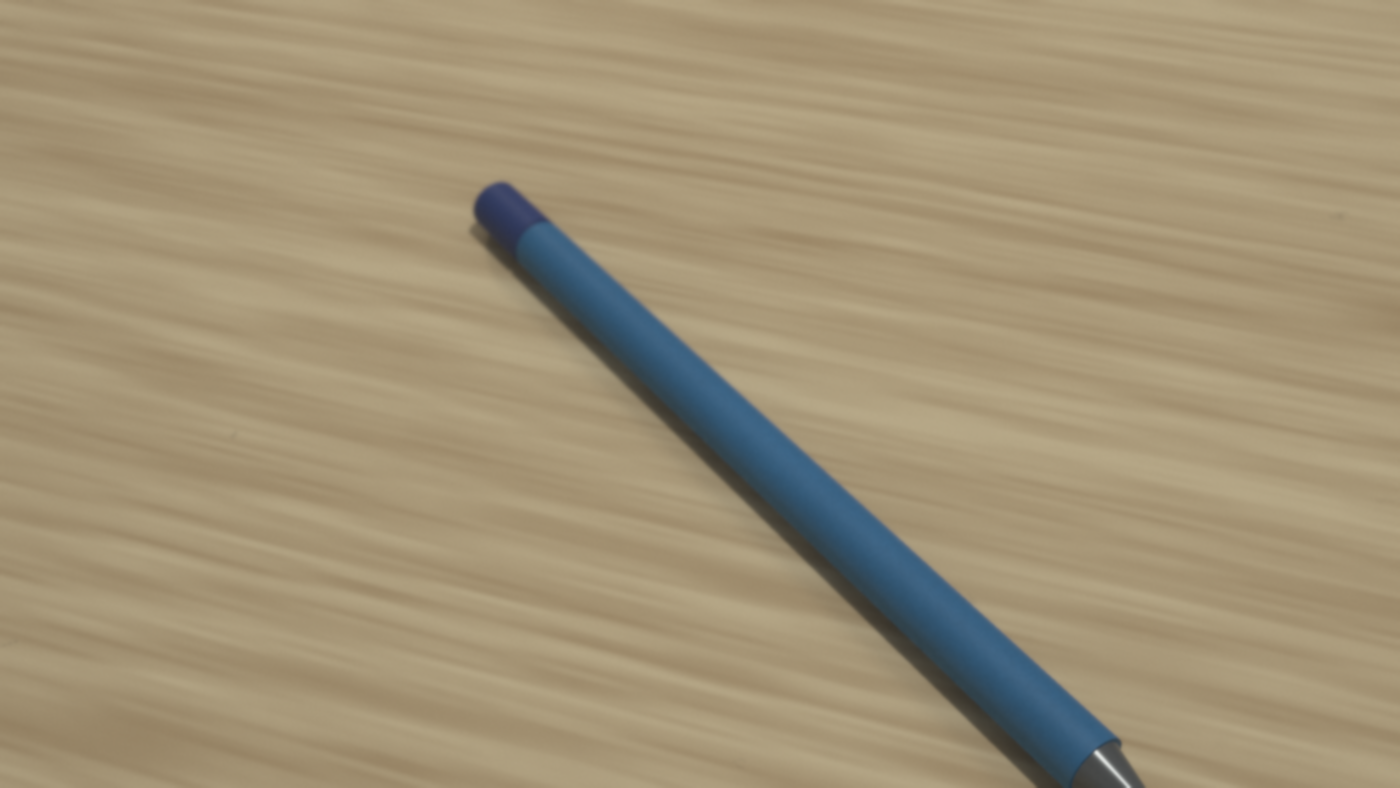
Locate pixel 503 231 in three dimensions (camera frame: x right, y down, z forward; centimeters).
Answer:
(-2.9, -2.4, 23.9)

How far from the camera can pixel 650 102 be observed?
0.274 m

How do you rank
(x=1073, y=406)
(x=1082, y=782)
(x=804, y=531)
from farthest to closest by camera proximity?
1. (x=1073, y=406)
2. (x=804, y=531)
3. (x=1082, y=782)

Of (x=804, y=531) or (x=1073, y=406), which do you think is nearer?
(x=804, y=531)

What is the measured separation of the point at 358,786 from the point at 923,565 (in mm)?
68

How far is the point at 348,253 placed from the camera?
24.5 centimetres

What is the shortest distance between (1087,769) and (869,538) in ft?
0.122

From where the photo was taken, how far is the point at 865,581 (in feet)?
0.618

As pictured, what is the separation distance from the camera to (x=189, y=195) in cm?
25.8

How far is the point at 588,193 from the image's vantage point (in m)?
0.255

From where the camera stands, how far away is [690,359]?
0.214 meters

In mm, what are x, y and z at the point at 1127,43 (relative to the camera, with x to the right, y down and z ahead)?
(75, -62, 284)

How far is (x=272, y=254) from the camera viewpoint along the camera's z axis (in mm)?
246

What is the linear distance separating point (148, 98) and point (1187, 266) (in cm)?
17.5

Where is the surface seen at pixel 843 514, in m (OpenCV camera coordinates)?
(0.017, 0.014, 0.193)

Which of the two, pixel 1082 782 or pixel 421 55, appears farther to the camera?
pixel 421 55

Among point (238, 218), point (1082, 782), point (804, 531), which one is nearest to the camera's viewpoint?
point (1082, 782)

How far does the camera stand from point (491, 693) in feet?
0.605

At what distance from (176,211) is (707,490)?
0.105m

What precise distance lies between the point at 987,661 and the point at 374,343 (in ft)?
0.332

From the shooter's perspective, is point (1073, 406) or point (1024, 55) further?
point (1024, 55)

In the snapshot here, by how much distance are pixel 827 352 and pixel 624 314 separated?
0.029 m

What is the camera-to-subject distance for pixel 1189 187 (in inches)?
9.92
